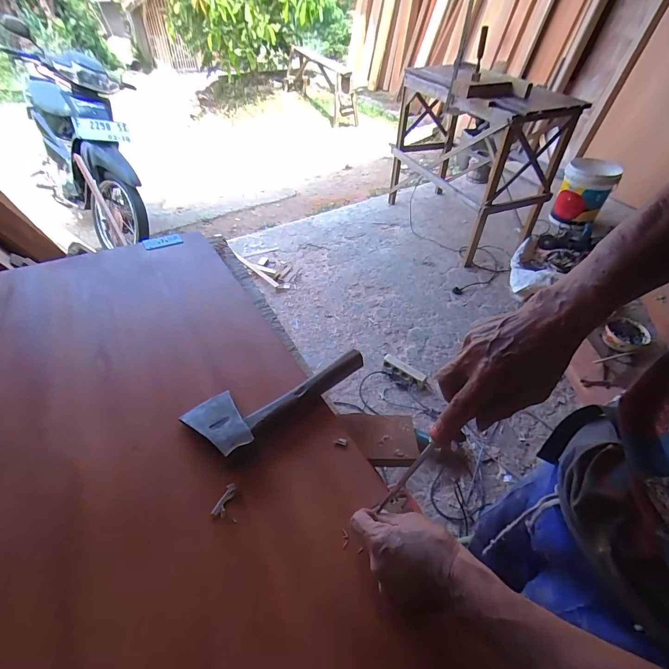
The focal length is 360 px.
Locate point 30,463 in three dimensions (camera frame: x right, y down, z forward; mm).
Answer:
(-391, 165, 468)

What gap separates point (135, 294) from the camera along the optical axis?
738 mm

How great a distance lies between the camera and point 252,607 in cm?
41.9

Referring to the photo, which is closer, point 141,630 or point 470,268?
point 141,630

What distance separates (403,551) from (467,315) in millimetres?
1639

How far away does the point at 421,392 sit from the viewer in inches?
59.72

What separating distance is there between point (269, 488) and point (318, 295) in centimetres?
148.6

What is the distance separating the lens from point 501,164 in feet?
5.718

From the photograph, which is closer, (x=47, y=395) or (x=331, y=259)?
(x=47, y=395)

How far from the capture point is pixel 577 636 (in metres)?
0.289

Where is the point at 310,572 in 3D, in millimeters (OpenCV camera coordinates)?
(-30, 294, 450)

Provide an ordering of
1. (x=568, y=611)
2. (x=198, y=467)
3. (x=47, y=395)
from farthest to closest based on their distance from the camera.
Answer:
(x=47, y=395), (x=198, y=467), (x=568, y=611)

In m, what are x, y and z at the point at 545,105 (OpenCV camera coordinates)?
(0.929, -1.011, 1.604)

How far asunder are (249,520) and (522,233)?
2.362m

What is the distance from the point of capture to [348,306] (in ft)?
6.179

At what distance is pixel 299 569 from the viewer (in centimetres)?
45.1

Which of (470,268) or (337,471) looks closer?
(337,471)

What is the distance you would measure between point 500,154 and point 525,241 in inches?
25.83

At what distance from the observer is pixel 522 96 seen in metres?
1.716

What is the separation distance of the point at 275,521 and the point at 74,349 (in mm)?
472

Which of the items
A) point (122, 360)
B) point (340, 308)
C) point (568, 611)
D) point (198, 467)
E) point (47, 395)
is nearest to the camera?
point (568, 611)

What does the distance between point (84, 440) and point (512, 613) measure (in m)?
0.539

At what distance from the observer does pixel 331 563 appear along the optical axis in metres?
0.457
